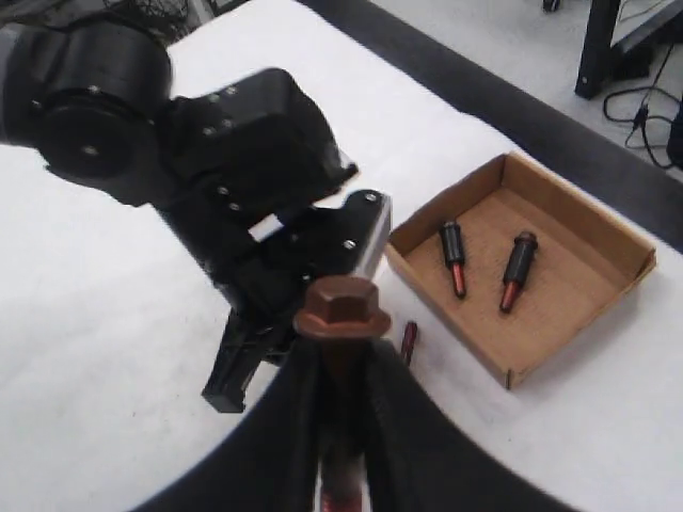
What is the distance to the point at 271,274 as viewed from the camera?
1.021 ft

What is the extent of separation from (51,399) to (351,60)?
514 millimetres

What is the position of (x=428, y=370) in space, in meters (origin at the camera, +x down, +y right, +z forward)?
(0.114, 0.071, 0.430)

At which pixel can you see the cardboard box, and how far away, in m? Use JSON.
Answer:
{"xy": [582, 272], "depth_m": 0.450}

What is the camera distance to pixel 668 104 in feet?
4.938

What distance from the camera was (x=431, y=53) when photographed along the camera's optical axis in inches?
26.16

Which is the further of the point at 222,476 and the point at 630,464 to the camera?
the point at 630,464

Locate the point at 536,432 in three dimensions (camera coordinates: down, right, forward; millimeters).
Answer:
(148, 143, 387)

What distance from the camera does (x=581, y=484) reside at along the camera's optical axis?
0.362 metres

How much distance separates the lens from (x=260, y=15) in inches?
31.24

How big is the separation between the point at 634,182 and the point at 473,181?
14.9 centimetres

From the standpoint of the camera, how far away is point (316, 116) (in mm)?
284

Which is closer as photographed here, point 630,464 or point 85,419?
point 630,464

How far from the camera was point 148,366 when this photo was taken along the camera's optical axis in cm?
48.7

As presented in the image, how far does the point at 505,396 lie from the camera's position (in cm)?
40.6

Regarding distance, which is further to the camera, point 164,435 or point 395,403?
point 164,435

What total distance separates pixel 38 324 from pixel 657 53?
1803 mm

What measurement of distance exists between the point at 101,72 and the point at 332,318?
195 mm
